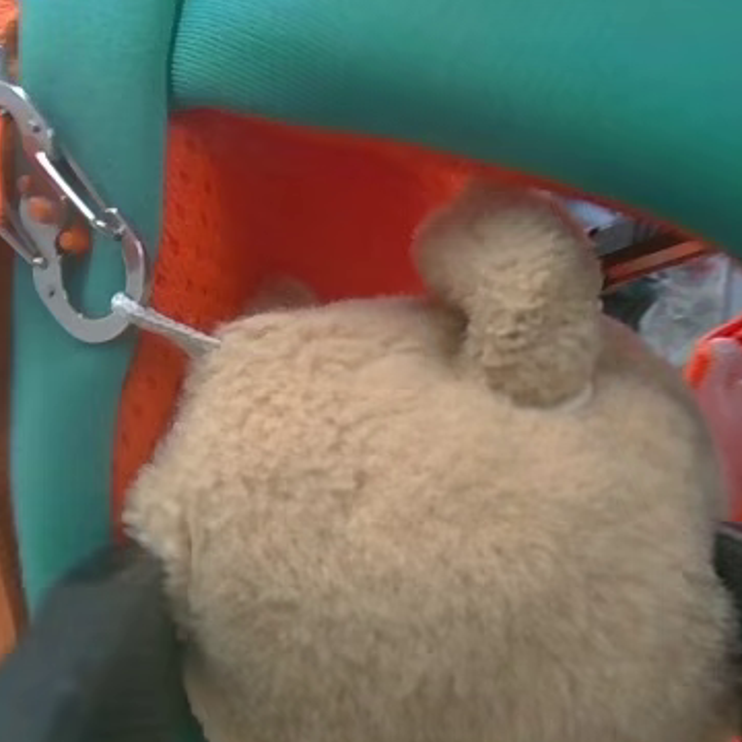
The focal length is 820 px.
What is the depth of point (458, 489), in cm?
8.0
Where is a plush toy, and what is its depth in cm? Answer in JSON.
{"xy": [446, 582], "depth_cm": 7.7}
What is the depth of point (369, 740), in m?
0.08
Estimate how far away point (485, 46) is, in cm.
7.5
